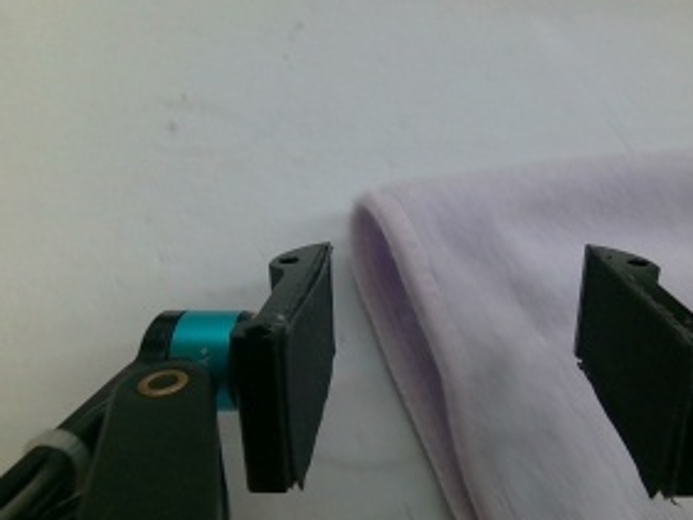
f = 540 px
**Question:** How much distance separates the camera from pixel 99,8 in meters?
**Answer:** 0.163 meters

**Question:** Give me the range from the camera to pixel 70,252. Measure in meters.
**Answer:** 0.118 meters

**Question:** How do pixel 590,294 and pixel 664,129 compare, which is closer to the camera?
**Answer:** pixel 590,294

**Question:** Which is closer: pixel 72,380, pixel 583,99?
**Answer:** pixel 72,380

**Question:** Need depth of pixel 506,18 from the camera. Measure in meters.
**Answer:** 0.212 meters

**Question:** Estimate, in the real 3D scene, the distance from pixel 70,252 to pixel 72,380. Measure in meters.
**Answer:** 0.029 meters

